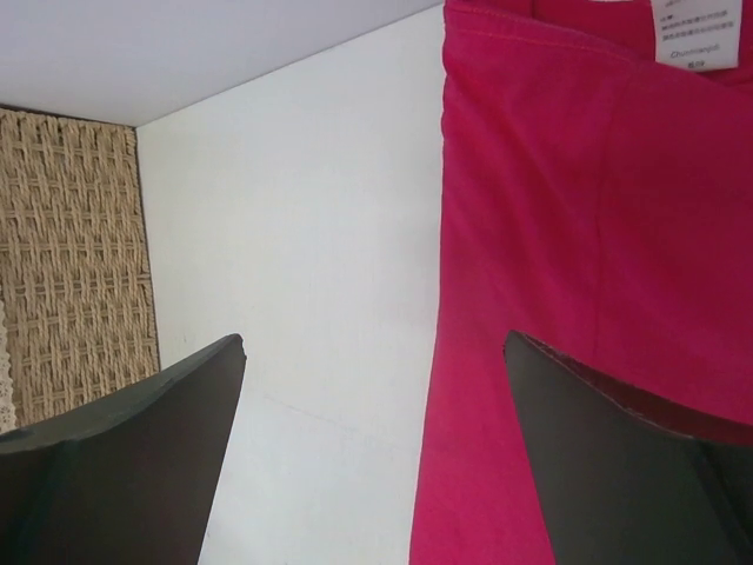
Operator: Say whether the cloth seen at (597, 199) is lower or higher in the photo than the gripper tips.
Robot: Higher.
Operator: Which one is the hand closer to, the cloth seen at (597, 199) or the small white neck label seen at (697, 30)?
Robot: The cloth.
